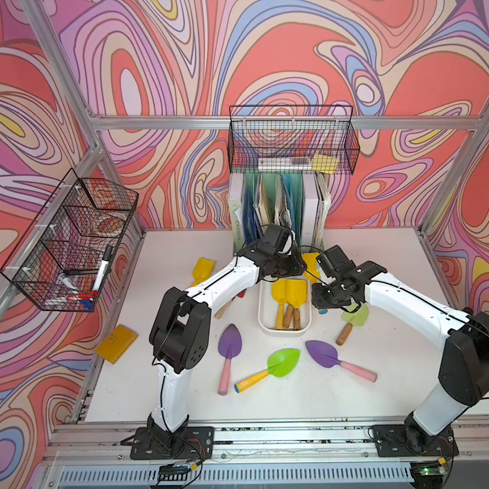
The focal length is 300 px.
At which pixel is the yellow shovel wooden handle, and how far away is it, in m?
(297, 316), 0.958 m
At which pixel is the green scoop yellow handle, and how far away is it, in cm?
(281, 362), 88.0 cm
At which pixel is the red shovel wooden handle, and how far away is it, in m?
(219, 313), 0.944 m
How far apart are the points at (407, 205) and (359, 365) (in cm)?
67.9
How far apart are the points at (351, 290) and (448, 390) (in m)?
0.235
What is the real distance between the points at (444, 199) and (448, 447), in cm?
82.2
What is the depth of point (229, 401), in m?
0.824
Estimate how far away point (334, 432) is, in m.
0.780
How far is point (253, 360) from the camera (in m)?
0.886
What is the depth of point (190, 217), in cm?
122.3
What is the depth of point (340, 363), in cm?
87.2
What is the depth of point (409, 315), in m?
0.532
